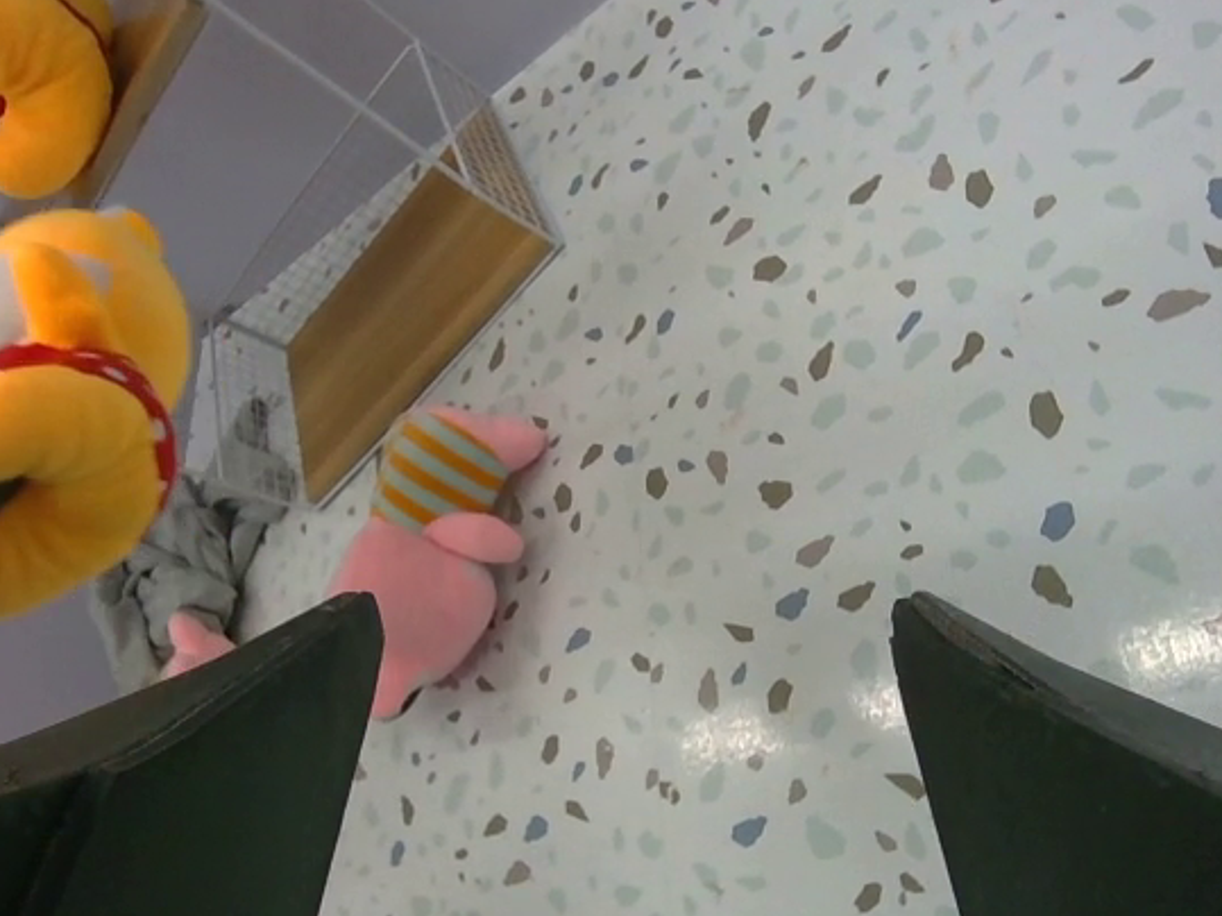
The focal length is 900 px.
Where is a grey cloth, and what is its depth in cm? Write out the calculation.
Pixel: (191, 563)
Endpoints: (111, 668), (246, 500)
Size in pixels = √((246 − 111)² + (668 − 500)²) = 216 px
True size ≈ 17.0 cm
Distance = focal length × true size / size in pixels = 900 × 17.0 / 216 = 70.8 cm
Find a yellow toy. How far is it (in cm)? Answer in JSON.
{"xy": [23, 26], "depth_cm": 40.6}
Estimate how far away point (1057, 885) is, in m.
0.091
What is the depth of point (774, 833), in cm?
38.7
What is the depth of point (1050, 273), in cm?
37.5
